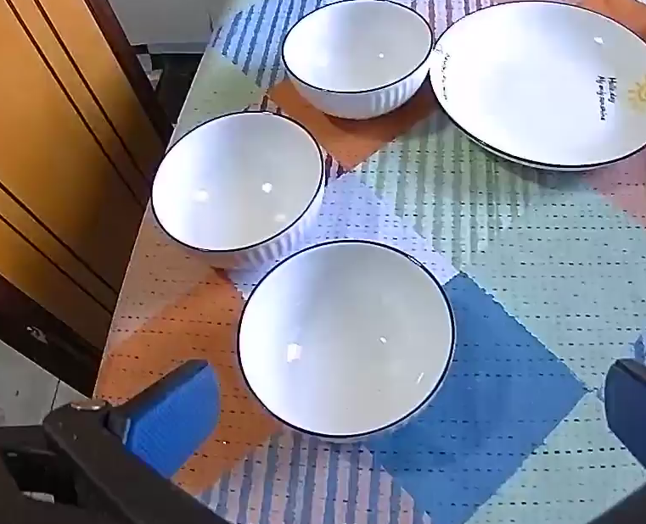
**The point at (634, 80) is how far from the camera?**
Around 489mm.

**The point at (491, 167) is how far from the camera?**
Around 491mm.

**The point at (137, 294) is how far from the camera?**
Around 479mm.

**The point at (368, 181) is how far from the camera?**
Around 505mm.

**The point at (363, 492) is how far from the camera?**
Around 374mm.

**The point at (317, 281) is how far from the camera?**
Around 410mm.

